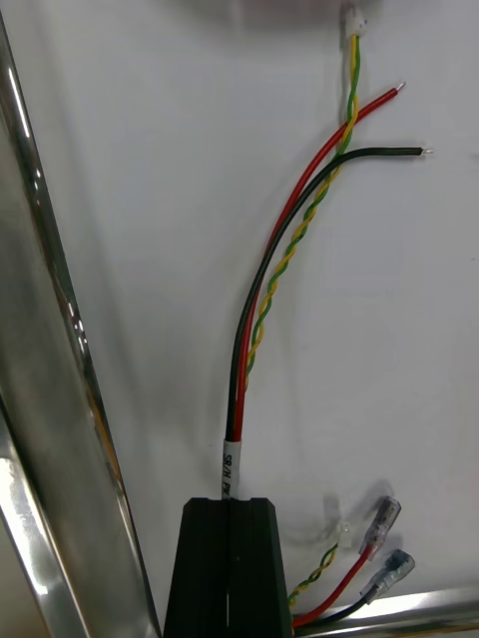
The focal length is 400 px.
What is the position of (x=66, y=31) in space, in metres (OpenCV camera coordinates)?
(-0.038, -0.067, 0.090)

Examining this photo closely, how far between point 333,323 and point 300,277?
0.057 feet

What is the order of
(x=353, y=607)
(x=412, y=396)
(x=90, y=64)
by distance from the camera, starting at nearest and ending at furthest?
(x=90, y=64)
(x=412, y=396)
(x=353, y=607)

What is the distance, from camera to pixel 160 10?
0.296 ft

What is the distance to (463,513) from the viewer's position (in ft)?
0.460

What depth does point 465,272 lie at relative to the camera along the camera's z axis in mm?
113

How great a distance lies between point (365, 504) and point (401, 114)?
0.405ft

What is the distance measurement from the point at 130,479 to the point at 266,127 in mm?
114

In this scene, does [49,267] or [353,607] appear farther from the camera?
[353,607]

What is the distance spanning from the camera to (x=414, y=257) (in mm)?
111

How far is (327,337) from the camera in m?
0.117

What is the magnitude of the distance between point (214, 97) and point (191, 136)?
1.1 cm

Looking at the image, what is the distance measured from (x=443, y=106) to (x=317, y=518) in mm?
133

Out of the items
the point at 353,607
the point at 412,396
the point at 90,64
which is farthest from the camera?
the point at 353,607

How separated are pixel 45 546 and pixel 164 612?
2.92 inches

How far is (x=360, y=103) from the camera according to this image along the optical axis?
9.8cm

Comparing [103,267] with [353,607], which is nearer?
[103,267]

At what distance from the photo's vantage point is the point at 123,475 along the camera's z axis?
5.05 inches

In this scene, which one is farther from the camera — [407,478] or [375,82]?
[407,478]

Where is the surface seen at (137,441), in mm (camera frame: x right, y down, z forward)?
(-30, 39, 125)

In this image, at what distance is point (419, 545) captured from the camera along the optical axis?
5.67 inches

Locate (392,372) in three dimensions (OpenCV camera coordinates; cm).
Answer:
(5.0, 1.7, 12.2)

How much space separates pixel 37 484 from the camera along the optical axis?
0.321ft
